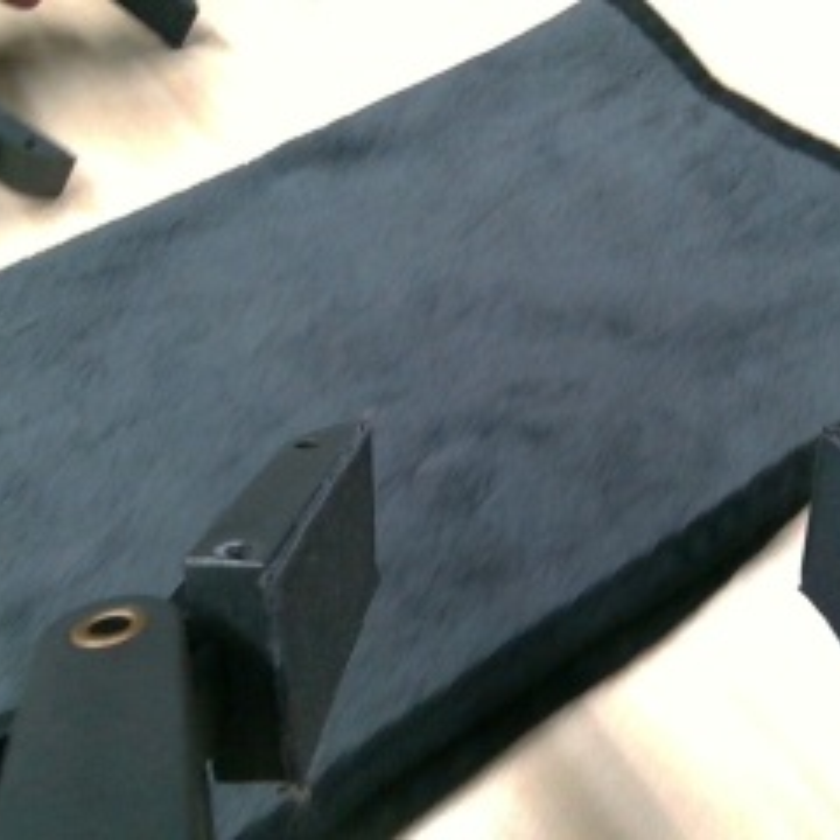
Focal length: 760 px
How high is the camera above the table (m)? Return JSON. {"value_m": 0.156}
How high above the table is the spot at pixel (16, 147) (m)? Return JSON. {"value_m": 0.026}
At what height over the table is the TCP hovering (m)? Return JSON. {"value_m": 0.058}
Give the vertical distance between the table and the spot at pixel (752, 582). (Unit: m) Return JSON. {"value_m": 0.000}
